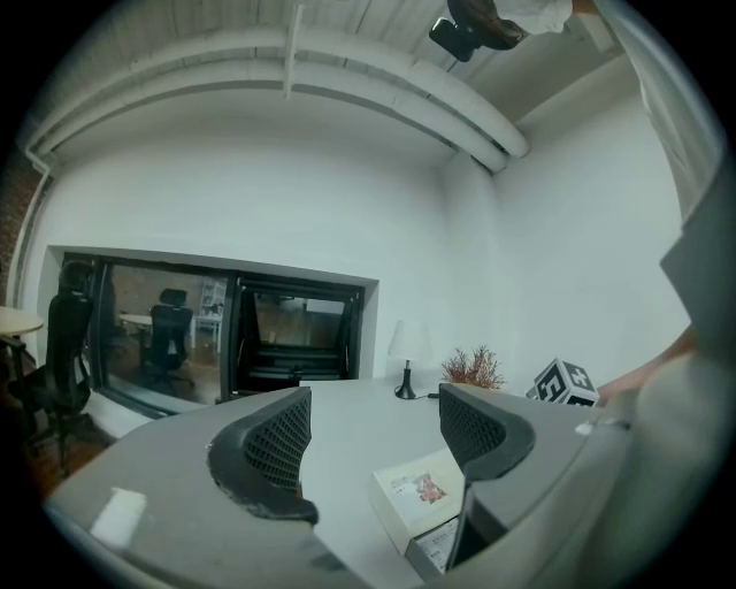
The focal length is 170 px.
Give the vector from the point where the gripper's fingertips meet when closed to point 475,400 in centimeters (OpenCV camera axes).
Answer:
(5.2, 0.6, -3.0)

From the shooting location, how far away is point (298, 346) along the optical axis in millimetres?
1417

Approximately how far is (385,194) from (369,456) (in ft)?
4.58

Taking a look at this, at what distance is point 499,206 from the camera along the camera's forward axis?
3.463 feet

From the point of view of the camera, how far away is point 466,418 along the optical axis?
3.18 inches

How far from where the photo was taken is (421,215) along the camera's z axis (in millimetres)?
1236

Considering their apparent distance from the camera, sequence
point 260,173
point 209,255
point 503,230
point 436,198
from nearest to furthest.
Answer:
1. point 209,255
2. point 260,173
3. point 503,230
4. point 436,198

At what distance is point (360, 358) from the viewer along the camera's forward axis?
1.21 meters

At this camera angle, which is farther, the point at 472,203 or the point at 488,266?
the point at 472,203

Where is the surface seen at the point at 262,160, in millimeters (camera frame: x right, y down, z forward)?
(-710, -898, 869)

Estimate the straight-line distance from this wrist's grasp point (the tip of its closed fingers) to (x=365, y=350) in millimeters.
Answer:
1085

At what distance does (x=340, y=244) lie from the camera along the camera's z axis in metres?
1.00

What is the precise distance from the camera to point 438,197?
52.53 inches

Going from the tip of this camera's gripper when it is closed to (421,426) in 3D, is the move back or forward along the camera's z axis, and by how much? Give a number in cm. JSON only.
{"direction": "forward", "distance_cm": 38.5}

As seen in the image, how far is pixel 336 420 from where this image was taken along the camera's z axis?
0.51 meters

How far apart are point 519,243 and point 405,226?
0.80 metres

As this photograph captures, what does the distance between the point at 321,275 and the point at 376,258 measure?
36.0cm

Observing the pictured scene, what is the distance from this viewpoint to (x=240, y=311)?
1.03 m

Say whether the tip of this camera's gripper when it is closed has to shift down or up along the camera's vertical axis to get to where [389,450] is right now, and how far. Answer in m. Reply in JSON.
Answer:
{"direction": "down", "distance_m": 0.367}

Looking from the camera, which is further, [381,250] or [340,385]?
[381,250]

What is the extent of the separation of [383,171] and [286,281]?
1089 mm

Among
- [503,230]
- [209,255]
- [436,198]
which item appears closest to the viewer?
[209,255]

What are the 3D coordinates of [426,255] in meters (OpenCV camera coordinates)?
(0.407, -0.286, 1.204)

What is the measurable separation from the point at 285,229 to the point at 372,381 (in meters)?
1.00

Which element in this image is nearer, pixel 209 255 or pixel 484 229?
pixel 209 255

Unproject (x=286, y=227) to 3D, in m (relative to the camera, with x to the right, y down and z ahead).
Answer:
(-0.475, -0.392, 0.901)

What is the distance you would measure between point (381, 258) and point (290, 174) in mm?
817
